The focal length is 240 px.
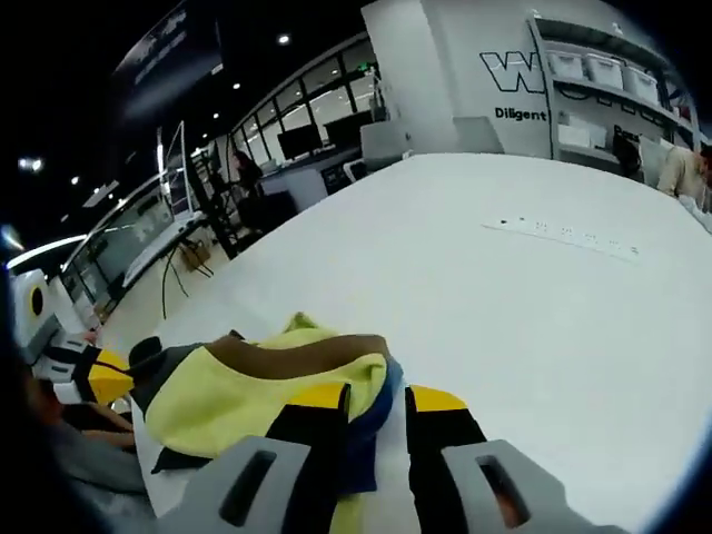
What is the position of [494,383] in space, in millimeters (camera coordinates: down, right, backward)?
(73, 88, -137)

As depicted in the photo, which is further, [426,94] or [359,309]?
[426,94]

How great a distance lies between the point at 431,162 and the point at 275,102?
182.81 inches

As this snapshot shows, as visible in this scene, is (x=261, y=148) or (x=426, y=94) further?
(x=261, y=148)

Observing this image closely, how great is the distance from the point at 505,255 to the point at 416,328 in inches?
5.67

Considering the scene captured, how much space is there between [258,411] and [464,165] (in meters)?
0.742

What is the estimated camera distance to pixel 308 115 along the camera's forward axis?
10.777ft

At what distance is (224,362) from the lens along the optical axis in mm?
115

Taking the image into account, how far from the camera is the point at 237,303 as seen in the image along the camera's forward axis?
1.029 ft

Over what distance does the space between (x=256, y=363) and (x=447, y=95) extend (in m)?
2.396

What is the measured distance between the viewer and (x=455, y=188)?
0.453m

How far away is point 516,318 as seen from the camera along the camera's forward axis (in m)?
0.172

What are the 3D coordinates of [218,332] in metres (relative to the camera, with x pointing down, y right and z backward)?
(0.073, -0.209, -0.270)

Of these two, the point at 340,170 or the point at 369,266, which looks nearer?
the point at 369,266

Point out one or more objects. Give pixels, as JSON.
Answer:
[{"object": "lettered white wall", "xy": [445, 78]}]

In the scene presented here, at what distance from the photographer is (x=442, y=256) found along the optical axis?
27.2 cm

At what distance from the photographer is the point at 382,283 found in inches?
10.29

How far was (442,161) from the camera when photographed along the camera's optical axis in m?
0.700
